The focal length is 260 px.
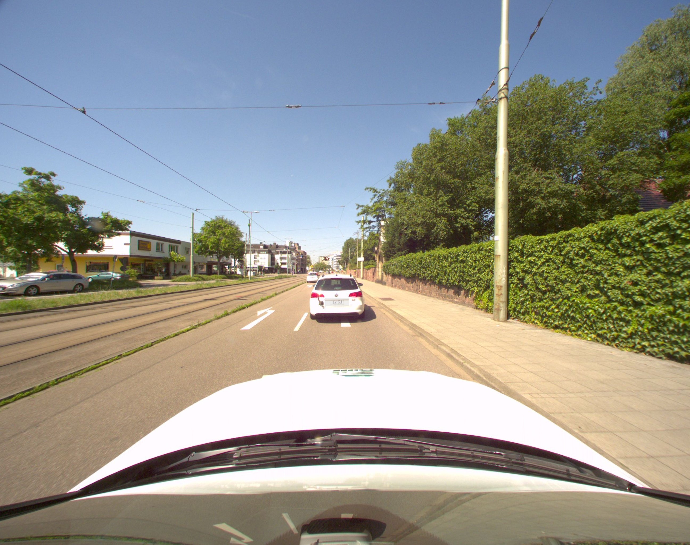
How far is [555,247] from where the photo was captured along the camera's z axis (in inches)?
230

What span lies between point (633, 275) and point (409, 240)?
17.5 m

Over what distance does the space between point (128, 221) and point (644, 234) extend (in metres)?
34.8

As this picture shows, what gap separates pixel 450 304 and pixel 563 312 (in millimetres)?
4664

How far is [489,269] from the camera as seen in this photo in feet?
26.9

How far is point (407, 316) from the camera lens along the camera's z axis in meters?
7.95

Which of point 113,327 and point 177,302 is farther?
point 177,302

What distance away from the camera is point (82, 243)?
23.0 meters

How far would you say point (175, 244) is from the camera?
46.7 metres

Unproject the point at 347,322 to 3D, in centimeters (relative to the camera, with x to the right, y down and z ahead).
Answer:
(-6, 151, 761)

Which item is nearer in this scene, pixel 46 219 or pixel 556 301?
pixel 556 301

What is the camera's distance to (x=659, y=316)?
13.2 feet

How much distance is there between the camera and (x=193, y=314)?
9.11 m

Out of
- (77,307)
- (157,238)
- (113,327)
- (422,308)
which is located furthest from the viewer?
(157,238)

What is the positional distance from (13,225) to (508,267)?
33463 millimetres

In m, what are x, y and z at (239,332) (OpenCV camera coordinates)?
(-2.78, 1.52, 6.48)

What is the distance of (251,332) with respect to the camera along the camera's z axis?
6530 mm

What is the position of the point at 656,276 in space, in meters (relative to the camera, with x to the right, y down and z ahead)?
(4.85, 0.09, 4.08)

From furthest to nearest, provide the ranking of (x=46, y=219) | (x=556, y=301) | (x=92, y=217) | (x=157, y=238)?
(x=157, y=238) > (x=92, y=217) > (x=46, y=219) > (x=556, y=301)

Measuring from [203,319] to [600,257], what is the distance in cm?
1006

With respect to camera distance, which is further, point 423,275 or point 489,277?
point 423,275

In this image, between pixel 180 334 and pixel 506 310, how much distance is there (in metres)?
9.02

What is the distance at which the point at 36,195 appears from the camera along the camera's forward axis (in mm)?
19697
